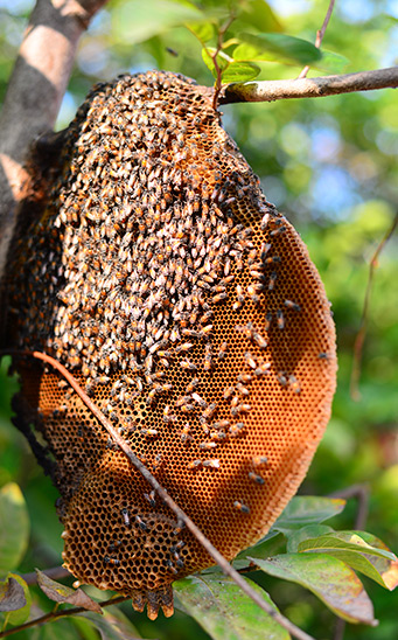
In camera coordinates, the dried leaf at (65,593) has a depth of 39 cm.
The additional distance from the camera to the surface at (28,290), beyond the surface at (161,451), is 7 cm.
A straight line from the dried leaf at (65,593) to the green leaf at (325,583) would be 13 cm long.
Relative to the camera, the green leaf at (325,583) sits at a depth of 35 cm.
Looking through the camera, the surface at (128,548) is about 40 cm away.
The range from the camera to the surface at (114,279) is 43 cm.
